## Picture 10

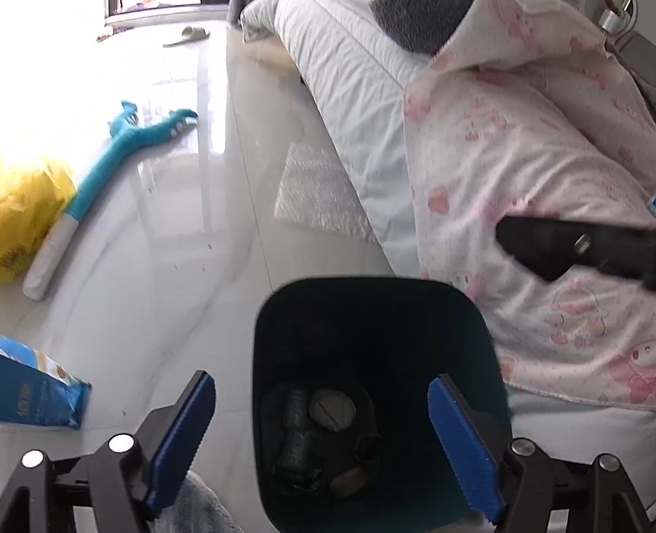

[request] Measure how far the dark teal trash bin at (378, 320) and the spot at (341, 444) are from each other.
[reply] approximately 24 centimeters
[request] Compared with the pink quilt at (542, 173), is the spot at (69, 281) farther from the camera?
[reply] yes
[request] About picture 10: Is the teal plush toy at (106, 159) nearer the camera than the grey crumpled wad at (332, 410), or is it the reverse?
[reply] the grey crumpled wad
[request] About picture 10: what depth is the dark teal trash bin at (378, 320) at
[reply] approximately 34 centimeters
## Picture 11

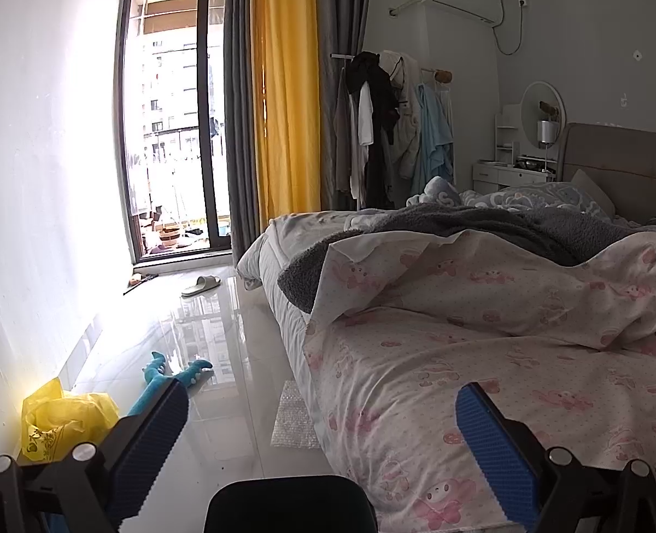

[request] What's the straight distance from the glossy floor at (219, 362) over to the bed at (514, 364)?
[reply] approximately 105 centimeters
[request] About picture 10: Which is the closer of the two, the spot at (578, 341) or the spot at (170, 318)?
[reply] the spot at (578, 341)
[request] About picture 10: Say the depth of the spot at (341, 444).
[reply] approximately 46 centimeters
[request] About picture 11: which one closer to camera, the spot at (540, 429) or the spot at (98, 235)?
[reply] the spot at (540, 429)
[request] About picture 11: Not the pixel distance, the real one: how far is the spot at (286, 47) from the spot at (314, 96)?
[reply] approximately 39 centimeters
